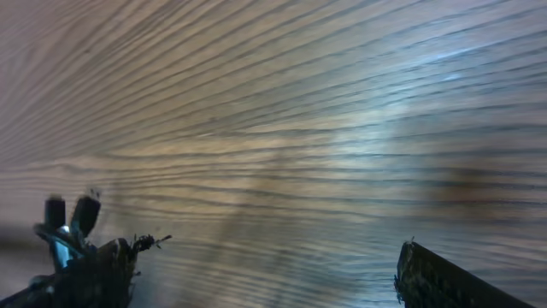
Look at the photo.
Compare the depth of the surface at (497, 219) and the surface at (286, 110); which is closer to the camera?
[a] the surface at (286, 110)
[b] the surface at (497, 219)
b
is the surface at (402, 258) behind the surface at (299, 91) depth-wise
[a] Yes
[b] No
b
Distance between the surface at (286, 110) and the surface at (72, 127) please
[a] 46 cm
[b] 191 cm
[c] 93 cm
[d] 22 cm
d
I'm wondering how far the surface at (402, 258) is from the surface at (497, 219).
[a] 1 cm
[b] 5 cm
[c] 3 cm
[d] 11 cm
b
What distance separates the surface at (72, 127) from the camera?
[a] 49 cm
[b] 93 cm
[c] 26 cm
c
